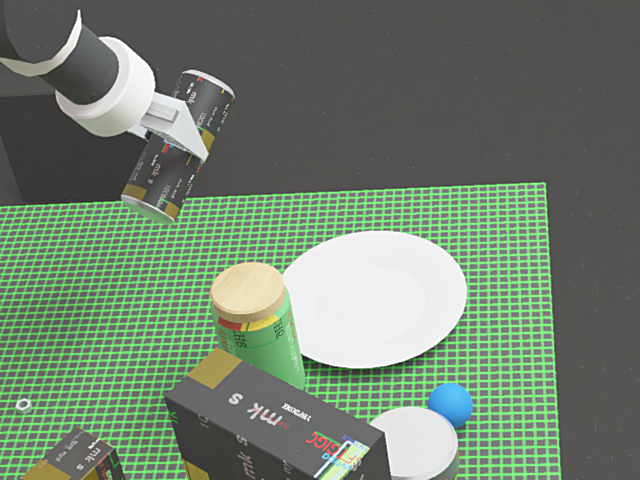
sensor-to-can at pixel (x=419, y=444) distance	1.3 meters.
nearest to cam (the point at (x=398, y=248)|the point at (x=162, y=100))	The point at (x=162, y=100).
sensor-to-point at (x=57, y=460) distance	1.1 meters.
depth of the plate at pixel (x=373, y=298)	1.4 meters.
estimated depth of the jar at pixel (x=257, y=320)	1.3 meters.
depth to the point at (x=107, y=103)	1.2 meters.
